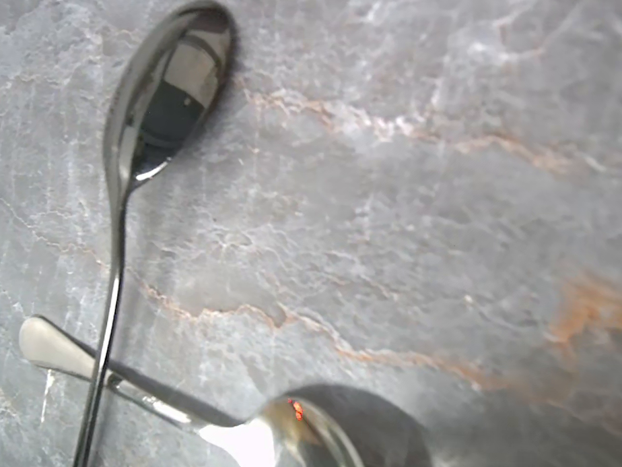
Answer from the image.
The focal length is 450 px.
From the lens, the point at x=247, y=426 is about 11.1 cm away.
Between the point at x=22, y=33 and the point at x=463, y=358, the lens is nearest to the point at x=463, y=358.
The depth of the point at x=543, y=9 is 8.4 cm.
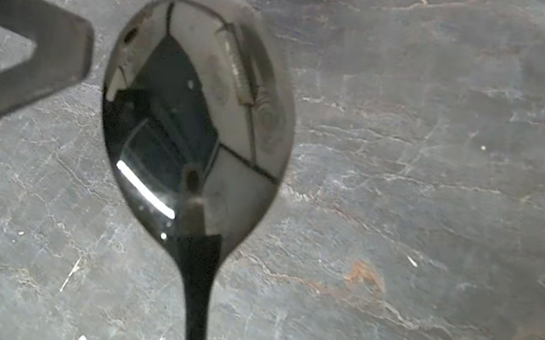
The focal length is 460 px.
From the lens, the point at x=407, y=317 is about 24.9 cm away.
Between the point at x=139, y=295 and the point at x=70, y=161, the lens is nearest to the point at x=139, y=295.
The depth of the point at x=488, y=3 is 31.6 cm.
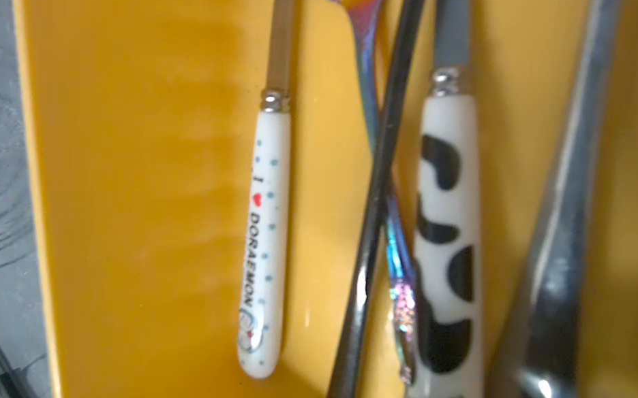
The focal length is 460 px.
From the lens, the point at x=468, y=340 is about 9.7 cm away.
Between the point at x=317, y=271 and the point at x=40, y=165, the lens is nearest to the point at x=40, y=165.
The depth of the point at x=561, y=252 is 9.1 cm.
